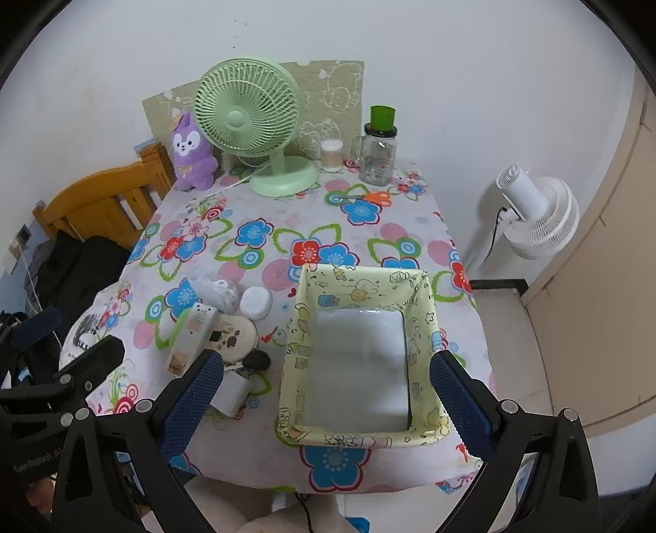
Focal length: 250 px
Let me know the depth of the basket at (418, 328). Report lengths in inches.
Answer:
roughly 10.9 in
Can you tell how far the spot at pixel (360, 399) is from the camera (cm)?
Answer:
roughly 29.1 cm
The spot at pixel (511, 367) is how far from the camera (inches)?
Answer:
roughly 37.7 in
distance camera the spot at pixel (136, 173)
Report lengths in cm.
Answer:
roughly 56.7 cm
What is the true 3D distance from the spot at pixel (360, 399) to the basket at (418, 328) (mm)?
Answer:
roughly 115 mm
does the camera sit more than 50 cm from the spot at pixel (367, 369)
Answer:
no
